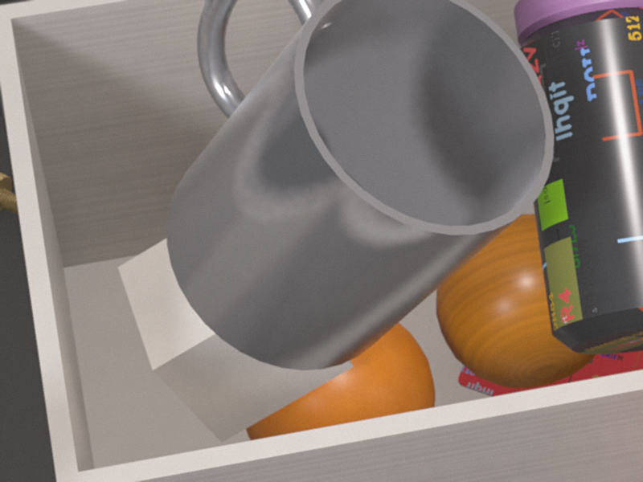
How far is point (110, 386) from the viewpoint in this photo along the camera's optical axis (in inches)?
32.49

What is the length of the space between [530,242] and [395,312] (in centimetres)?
14.0

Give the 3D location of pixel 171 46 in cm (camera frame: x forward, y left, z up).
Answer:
(74.9, 5.6, 7.3)

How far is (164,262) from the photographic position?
2.394 feet

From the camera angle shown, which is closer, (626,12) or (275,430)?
(626,12)

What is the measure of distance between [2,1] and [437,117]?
4.987 ft

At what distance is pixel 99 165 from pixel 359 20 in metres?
0.193

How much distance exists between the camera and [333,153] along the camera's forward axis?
71.7cm

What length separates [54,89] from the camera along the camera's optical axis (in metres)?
0.757

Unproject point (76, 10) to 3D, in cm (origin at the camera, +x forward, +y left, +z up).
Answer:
(72.2, 8.9, 8.4)

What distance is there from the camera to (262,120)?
61.5cm

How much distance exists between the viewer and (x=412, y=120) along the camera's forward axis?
68.5 centimetres

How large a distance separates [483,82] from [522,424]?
0.113 m

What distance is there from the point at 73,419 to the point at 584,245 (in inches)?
7.03

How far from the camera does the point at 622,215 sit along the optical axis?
25.67 inches

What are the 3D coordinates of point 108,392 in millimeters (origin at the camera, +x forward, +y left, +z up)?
(824, 88, -63)

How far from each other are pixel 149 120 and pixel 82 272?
0.330 feet

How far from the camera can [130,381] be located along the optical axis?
0.826 metres

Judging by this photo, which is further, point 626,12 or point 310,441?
point 626,12

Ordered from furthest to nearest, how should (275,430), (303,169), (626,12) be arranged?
(275,430) > (626,12) > (303,169)

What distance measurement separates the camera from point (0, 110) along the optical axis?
205.1 centimetres

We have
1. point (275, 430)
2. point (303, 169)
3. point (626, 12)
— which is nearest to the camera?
point (303, 169)

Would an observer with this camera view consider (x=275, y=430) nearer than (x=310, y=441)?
No
